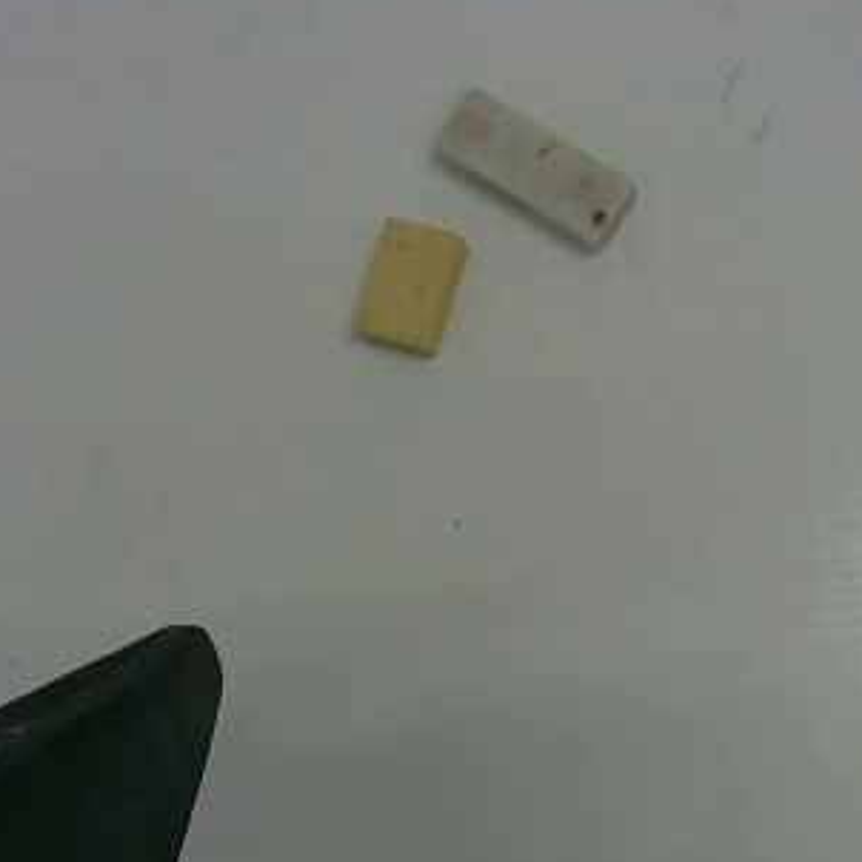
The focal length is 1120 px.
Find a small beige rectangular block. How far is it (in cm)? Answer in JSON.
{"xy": [418, 264], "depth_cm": 29.6}
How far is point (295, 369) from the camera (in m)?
0.31
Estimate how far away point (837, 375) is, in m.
0.29
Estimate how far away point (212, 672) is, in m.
0.15
